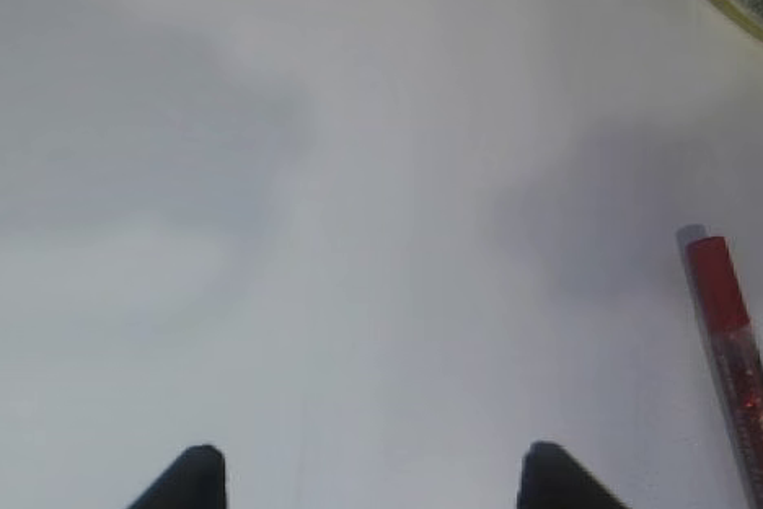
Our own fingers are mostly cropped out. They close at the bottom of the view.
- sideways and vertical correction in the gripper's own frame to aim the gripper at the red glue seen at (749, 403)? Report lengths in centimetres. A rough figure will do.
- To center the red glue seen at (749, 403) on the tool axis, the gripper moves 13 cm right and 7 cm down.
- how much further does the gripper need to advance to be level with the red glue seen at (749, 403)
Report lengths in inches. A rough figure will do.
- Looks like 6 in.
